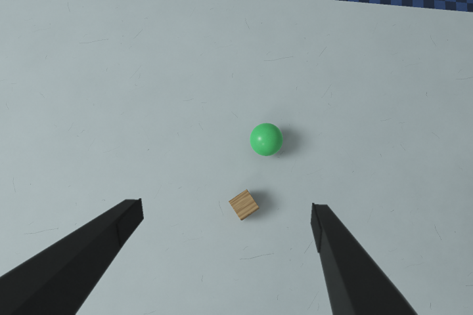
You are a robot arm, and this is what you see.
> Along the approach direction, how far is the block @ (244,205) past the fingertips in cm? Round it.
18 cm
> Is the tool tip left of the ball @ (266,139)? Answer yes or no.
yes
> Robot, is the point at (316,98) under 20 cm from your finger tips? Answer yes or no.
no
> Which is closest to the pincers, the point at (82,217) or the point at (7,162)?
the point at (82,217)
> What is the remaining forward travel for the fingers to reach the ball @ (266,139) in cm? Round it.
21 cm
